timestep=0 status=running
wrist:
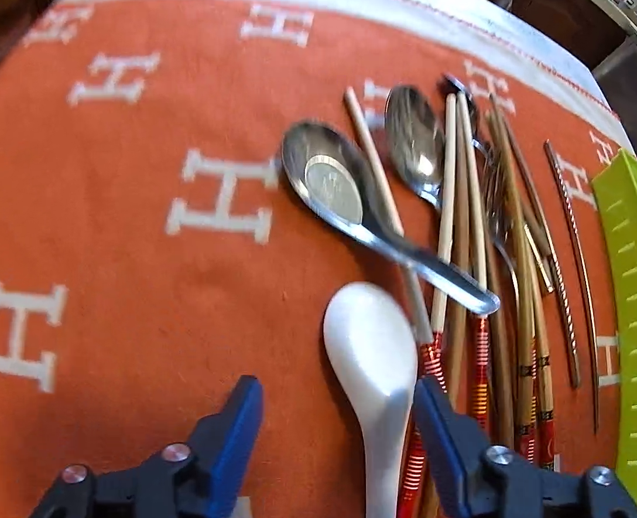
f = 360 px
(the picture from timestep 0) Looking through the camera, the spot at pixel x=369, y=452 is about 12.4 cm away.
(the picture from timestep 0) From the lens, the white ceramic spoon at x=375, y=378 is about 12.9 cm away.
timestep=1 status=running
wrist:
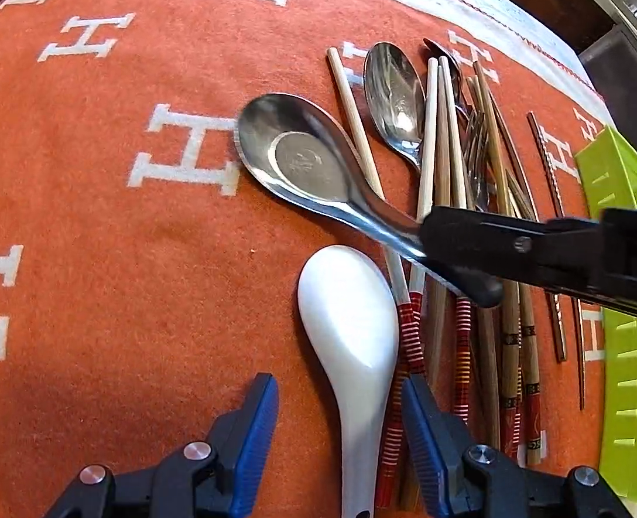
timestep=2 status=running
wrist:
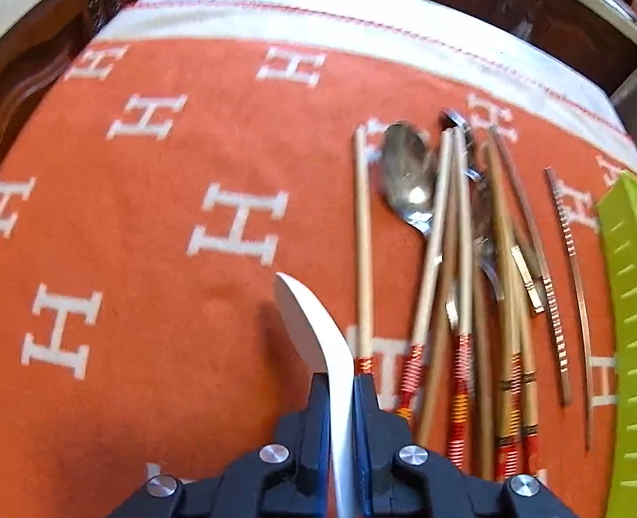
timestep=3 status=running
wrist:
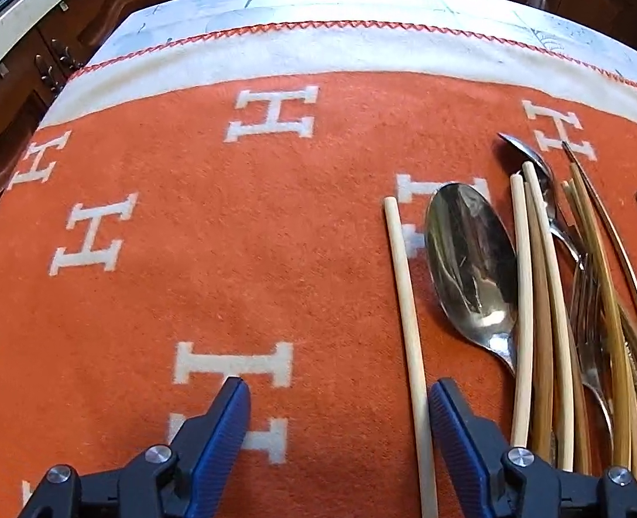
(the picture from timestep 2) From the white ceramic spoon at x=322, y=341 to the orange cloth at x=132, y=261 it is 11.6 cm.
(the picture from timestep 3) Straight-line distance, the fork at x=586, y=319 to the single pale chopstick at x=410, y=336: 8.0 cm.
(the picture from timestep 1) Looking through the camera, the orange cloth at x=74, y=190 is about 12.1 cm away.
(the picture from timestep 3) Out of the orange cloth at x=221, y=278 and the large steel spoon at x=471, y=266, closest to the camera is the large steel spoon.
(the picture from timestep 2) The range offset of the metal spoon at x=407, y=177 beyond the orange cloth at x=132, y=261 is 3.1 cm.
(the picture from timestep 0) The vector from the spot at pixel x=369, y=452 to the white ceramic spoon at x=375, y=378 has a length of 3.0 cm.
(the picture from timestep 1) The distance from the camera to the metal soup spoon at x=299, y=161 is 14.7 cm.
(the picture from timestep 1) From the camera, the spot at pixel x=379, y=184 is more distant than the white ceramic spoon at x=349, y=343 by 3.5 cm.
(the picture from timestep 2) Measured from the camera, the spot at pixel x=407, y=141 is 20.7 cm away.
